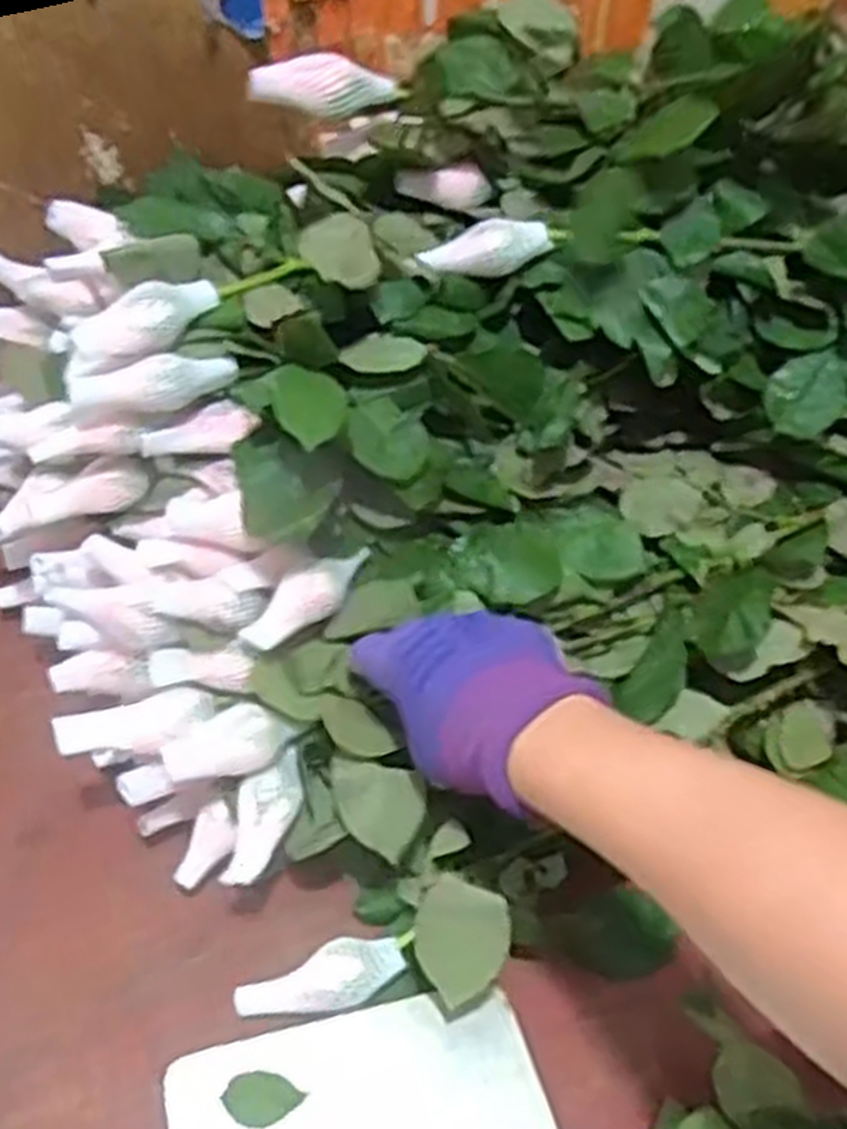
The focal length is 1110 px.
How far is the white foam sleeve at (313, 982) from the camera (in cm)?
56.1
